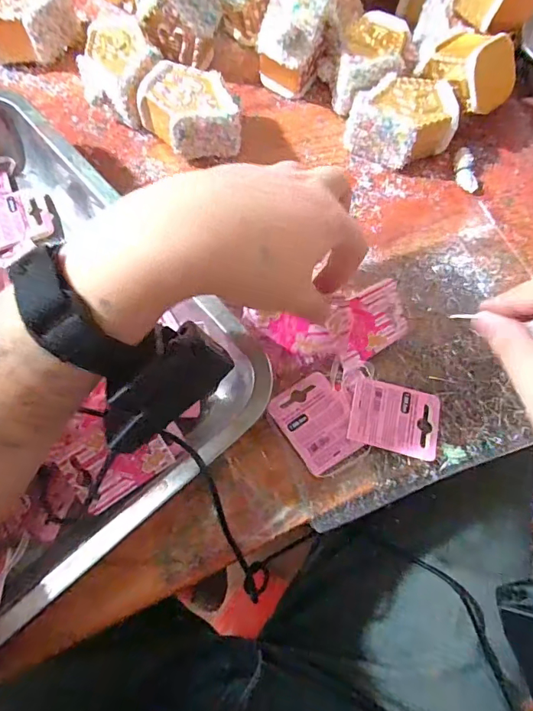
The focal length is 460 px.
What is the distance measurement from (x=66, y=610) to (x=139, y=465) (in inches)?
3.48

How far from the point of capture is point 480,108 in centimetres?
37.3

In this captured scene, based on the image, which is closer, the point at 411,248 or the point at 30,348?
the point at 30,348

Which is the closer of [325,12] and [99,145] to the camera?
[325,12]

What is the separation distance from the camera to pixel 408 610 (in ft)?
1.251

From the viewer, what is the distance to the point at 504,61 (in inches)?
14.20

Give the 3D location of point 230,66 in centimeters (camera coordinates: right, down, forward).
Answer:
(-3.5, -28.2, 43.7)

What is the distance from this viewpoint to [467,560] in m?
0.377

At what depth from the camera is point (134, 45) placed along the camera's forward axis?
377mm

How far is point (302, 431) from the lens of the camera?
0.306 metres

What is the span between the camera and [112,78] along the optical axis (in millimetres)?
368

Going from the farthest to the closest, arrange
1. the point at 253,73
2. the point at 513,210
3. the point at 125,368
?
the point at 253,73, the point at 513,210, the point at 125,368

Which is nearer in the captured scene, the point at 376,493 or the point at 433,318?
the point at 376,493

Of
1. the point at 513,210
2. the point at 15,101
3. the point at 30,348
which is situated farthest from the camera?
the point at 513,210

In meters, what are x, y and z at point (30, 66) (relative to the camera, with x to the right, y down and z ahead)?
(-0.226, -0.276, 0.424)

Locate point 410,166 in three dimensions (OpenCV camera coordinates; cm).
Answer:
(12.7, -16.7, 40.0)

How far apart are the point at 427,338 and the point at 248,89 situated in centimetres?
29.2

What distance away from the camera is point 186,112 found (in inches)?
13.92

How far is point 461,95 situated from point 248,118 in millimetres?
182

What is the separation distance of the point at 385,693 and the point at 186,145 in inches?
18.36

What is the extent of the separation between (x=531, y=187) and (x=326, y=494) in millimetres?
321

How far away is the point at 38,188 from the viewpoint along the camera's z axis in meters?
0.365

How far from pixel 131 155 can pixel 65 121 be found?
0.070 meters
